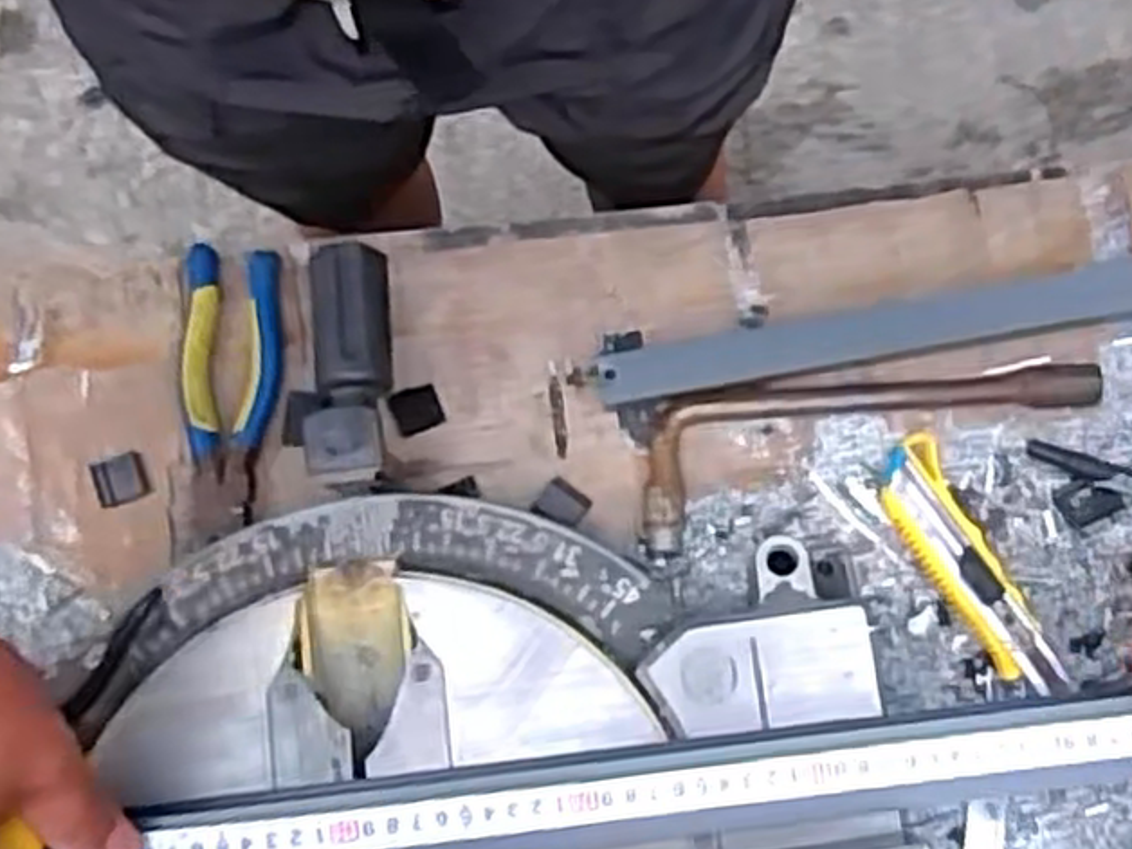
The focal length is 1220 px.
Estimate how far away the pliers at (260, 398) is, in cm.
65.7
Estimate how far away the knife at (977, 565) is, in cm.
64.3
